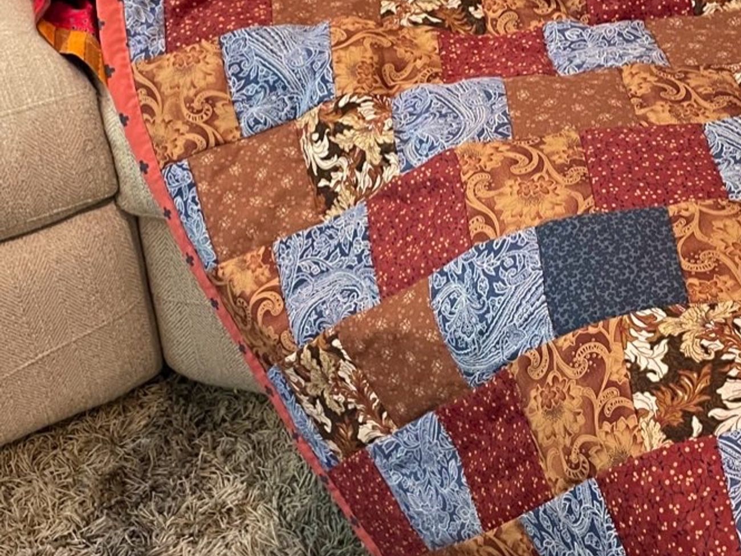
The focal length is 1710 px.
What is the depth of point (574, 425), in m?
1.326
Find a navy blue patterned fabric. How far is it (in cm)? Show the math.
Position in the image: (609, 266)
Endpoints: (545, 278), (676, 252)
Apparent size = sqrt((676 - 545)**2 + (278 - 252)**2) = 134 px
True size ~ 10.8 cm
Depth = focal length * true size / apparent size = 1710 * 10.8 / 134 = 137.8 cm
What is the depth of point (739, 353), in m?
1.338
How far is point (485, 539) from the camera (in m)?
1.368
